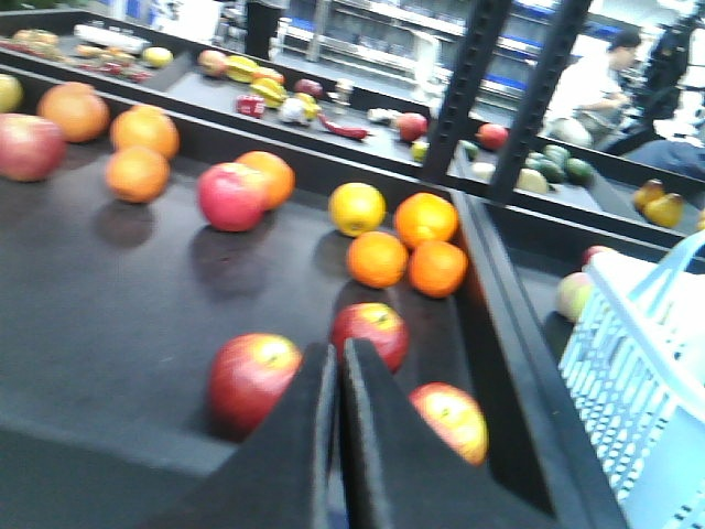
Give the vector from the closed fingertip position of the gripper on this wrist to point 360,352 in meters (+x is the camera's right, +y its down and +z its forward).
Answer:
(0.004, -0.007, -0.007)

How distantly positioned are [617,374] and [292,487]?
499 millimetres

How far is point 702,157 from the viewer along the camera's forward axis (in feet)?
6.173

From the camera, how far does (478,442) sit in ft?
1.307

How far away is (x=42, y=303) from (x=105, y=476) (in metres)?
0.256

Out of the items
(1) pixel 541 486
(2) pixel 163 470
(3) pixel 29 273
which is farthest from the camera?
(3) pixel 29 273

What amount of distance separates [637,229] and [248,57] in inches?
46.80

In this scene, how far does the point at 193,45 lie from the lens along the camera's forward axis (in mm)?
1665

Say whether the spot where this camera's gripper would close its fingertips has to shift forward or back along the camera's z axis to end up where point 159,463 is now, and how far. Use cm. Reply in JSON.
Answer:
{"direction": "forward", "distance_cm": 19.3}

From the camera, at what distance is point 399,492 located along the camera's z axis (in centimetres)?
6.6

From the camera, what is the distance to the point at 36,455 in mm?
320

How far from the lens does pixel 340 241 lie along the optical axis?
2.707ft

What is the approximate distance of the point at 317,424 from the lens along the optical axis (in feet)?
0.274

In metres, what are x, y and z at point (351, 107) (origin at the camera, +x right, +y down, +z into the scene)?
(0.040, -0.420, 1.708)

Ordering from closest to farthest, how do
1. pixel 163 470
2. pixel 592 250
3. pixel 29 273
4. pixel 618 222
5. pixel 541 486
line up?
pixel 163 470, pixel 541 486, pixel 29 273, pixel 592 250, pixel 618 222

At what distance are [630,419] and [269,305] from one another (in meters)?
0.365

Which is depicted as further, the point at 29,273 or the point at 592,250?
the point at 592,250

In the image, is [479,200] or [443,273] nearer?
[443,273]

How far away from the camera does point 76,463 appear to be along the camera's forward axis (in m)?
0.319

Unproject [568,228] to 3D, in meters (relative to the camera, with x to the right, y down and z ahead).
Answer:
(0.404, -0.022, 0.963)

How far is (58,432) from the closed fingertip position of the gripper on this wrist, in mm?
264

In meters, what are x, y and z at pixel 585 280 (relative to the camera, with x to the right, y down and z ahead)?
(0.341, 0.054, 0.758)

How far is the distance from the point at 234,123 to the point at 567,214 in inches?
26.33

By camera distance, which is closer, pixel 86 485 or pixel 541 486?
pixel 86 485

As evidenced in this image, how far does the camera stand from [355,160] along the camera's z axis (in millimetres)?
1065

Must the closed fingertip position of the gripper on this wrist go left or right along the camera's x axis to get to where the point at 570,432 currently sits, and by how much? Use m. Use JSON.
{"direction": "right", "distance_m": 0.185}

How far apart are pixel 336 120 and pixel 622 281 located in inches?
41.33
